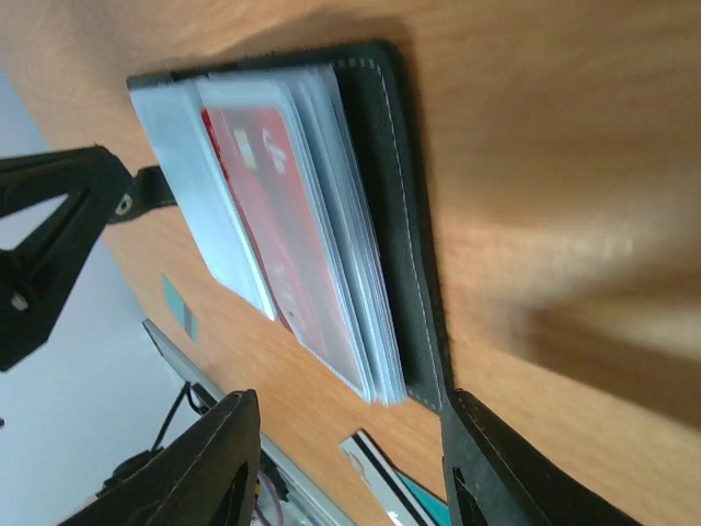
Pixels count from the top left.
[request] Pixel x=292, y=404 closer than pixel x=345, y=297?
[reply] nope
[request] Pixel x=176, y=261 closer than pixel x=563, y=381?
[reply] nope
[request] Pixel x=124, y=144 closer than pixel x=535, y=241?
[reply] nope
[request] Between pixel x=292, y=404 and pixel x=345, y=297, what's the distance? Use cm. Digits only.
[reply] 18
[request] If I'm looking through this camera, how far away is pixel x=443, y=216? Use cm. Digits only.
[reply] 9
